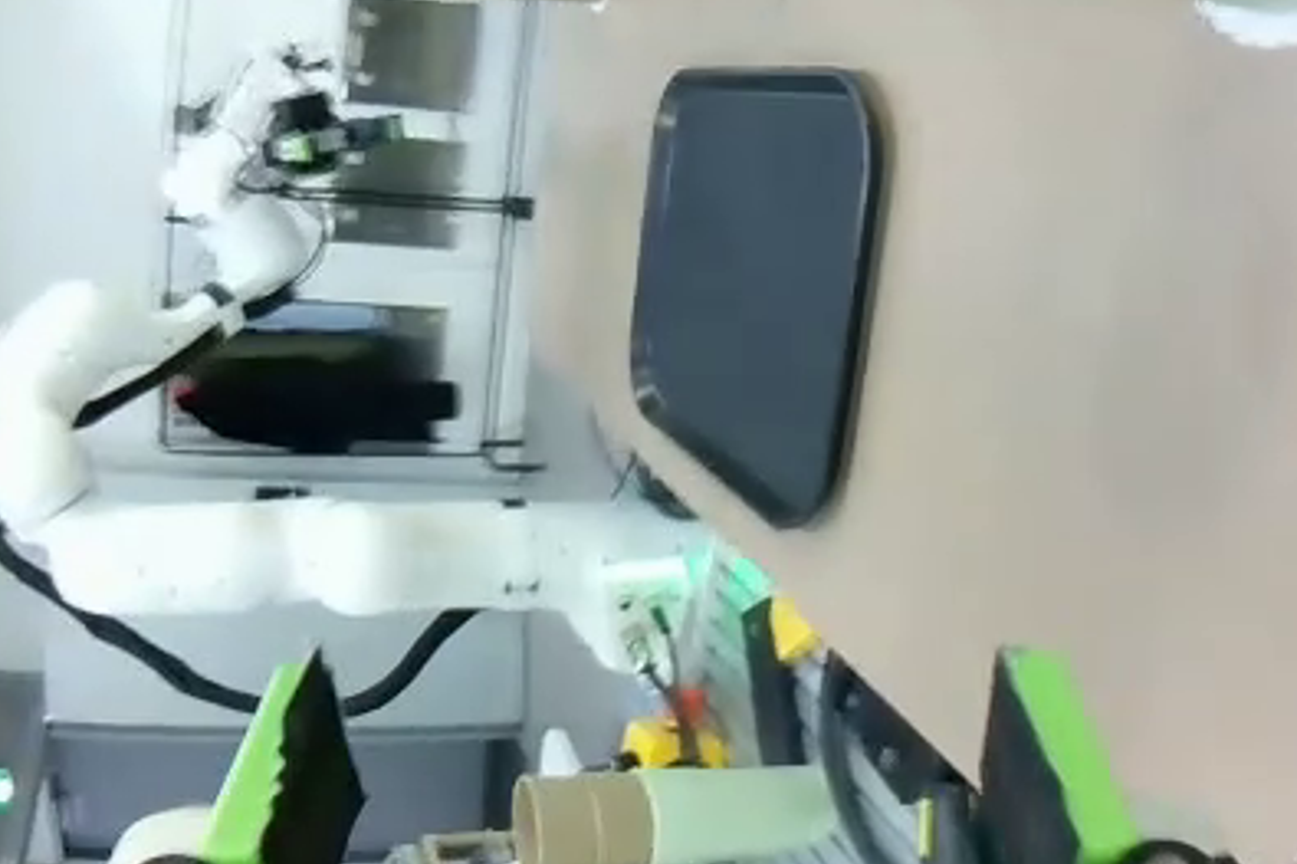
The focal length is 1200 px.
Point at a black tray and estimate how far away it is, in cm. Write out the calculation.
Position in the image: (756, 254)
Edge pixels: (730, 488), (776, 74)
Size in the image = sqrt((776 - 730)**2 + (488 - 74)**2) = 417 px
True size ~ 26.0 cm
Distance from the camera = focal length * true size / size in the image = 1200 * 26.0 / 417 = 74.8 cm
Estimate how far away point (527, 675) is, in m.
5.123
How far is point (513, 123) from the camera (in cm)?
426.6
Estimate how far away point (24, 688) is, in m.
4.573
